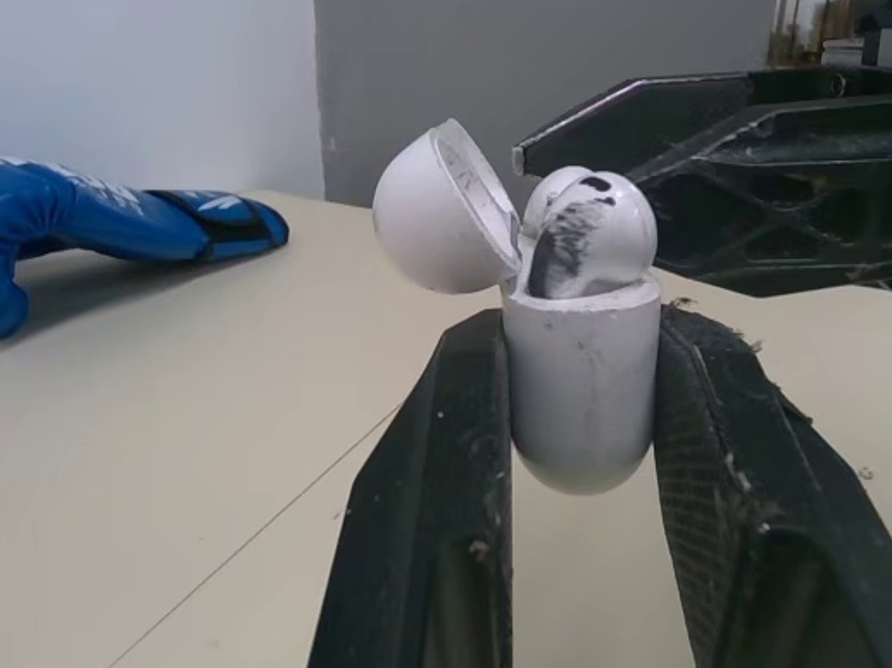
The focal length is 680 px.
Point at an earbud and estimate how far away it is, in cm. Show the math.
Pixel: (597, 233)
Endpoints: (591, 173), (591, 294)
Apparent size = 294 - 173 = 121 px
Real size: about 1.4 cm
Depth = focal length * real size / apparent size = 680 * 1.4 / 121 = 7.9 cm
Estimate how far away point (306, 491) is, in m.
0.292
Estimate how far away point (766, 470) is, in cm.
6.2
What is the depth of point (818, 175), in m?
0.084
